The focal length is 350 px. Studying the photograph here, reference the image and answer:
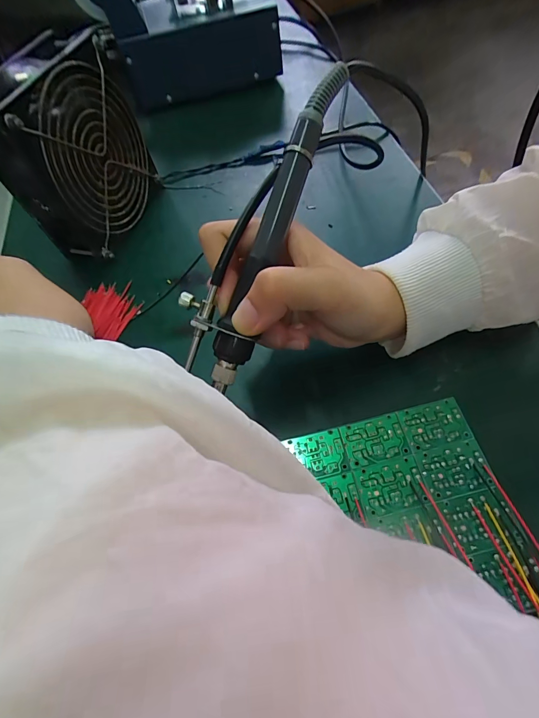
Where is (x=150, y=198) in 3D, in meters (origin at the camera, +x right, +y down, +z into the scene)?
(-0.115, -0.155, 0.352)

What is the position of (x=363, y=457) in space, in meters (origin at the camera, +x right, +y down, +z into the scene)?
(0.052, 0.054, 0.189)

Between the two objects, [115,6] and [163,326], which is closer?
[163,326]

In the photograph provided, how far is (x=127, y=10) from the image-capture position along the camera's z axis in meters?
0.38

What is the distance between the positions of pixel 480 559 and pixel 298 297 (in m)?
0.15

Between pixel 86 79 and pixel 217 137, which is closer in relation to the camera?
pixel 86 79

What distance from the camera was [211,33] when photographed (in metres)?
0.41

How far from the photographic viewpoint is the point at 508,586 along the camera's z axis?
151 mm

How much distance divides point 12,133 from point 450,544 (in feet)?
1.10

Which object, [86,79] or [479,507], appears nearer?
[479,507]

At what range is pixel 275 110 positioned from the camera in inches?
18.88

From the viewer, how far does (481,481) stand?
17.4cm

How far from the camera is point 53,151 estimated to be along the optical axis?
247 mm

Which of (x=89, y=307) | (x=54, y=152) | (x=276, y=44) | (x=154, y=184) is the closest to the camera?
(x=54, y=152)

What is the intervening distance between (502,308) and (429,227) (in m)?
0.07

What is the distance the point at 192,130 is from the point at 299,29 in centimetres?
21.5

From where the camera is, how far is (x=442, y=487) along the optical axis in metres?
0.18

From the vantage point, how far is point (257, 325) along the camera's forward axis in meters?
0.16

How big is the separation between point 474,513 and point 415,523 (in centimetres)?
2.9

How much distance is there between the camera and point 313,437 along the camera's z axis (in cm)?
19.8

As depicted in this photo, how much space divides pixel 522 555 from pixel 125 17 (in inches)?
22.29

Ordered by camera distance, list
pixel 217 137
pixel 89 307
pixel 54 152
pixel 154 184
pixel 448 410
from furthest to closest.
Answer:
pixel 217 137 → pixel 154 184 → pixel 89 307 → pixel 54 152 → pixel 448 410

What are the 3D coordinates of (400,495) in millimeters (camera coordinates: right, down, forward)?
(68, 71, 177)
